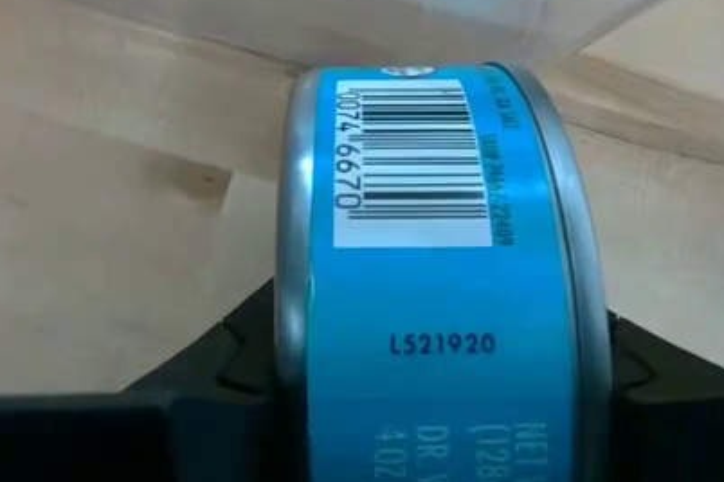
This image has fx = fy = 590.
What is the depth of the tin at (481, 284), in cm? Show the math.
True span: about 3.4 cm
Edges: (276, 284), (600, 284)
Span in the image = 600 - 276 = 324 px
Distance from the camera = focal length * true span / span in the image = 590 * 3.4 / 324 = 6.2 cm
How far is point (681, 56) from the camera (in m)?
0.161
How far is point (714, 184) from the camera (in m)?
0.155
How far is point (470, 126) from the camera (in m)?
0.071
